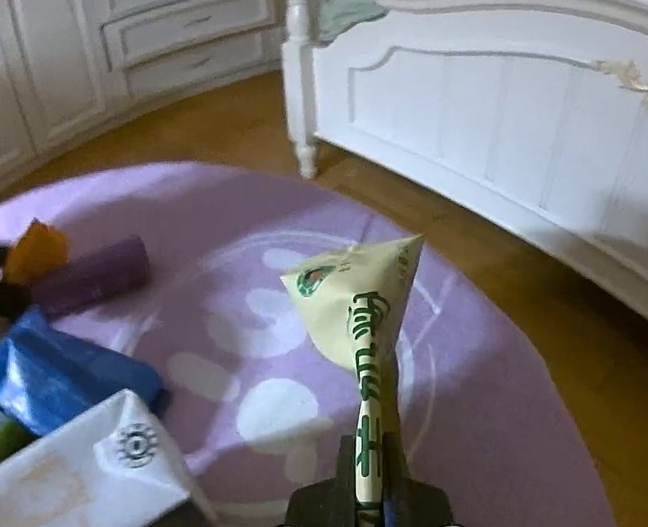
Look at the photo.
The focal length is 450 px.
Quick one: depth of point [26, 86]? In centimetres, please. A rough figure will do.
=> 155 cm, roughly.
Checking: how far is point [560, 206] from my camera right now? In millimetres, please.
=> I'd estimate 790 mm.
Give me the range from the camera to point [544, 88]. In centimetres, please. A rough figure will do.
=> 69 cm.
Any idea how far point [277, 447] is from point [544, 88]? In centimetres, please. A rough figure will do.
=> approx 78 cm
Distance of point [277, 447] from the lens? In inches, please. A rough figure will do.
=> The depth is 6 in.
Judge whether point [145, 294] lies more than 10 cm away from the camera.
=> Yes.
